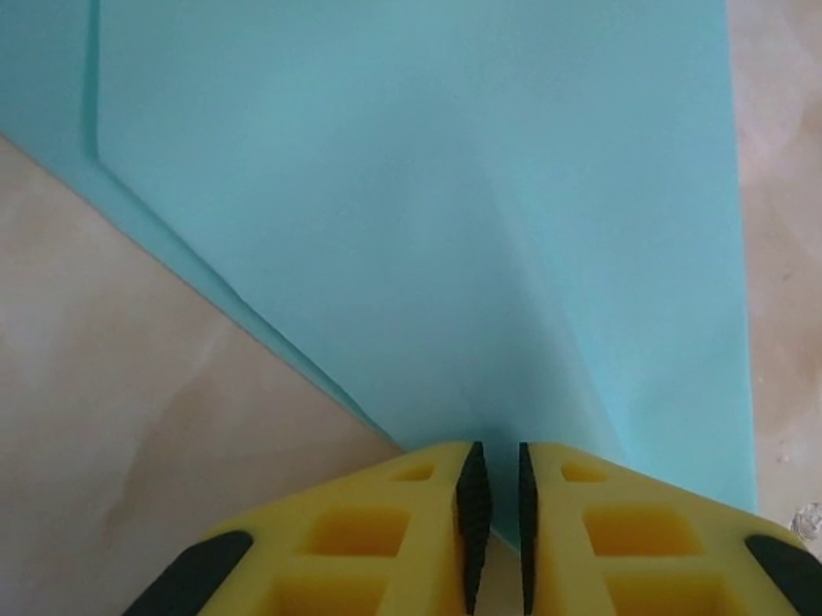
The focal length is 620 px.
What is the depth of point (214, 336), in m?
0.083
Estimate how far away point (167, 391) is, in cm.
8.1
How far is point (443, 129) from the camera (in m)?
0.095
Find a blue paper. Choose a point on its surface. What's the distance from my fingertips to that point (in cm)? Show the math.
Where the fingertips would meet: at (497, 471), depth ~ 9.4 cm
Blue paper: at (405, 107), depth ~ 9.3 cm
Ahead = object depth - fingertip depth = 9.3 - 9.4 = -0.1 cm
Right of the fingertips ~ -1.4 cm
Down from the fingertips ~ -5.5 cm
Straight-line distance = sqrt(ahead**2 + right**2 + down**2) = sqrt((-0.1)**2 + (-1.4)**2 + (-5.5)**2) = 5.7 cm
